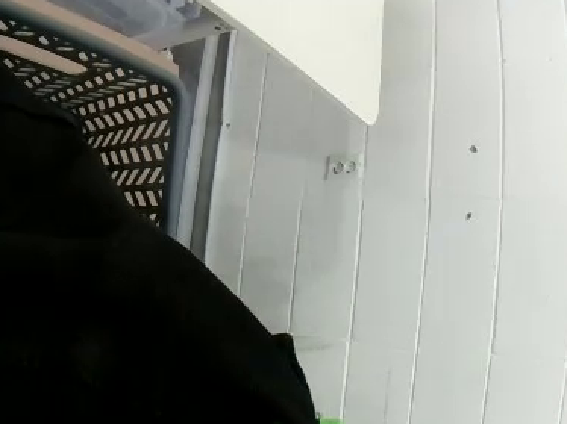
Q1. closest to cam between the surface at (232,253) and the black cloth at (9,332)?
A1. black cloth at (9,332)

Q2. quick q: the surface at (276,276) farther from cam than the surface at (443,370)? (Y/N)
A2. Y

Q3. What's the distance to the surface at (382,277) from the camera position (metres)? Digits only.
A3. 1.47

